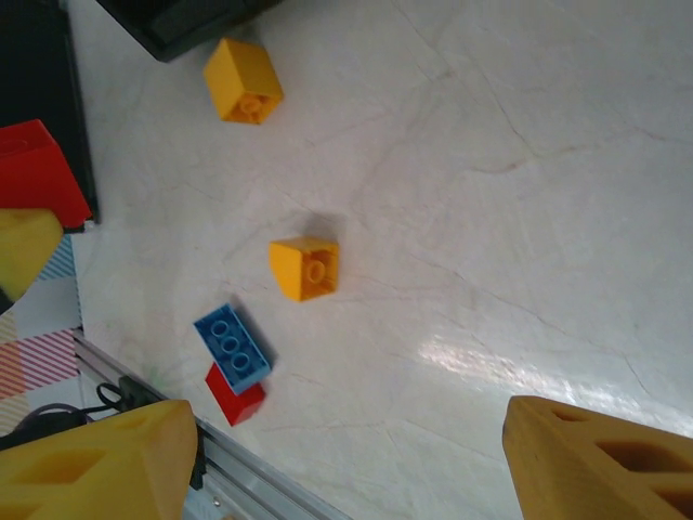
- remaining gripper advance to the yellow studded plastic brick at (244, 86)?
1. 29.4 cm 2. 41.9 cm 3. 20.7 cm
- 3.
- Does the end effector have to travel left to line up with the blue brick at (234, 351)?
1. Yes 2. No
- 1.
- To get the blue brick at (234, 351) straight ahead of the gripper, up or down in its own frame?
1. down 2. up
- 1.
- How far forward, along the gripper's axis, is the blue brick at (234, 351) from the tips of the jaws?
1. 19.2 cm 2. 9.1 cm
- 1.
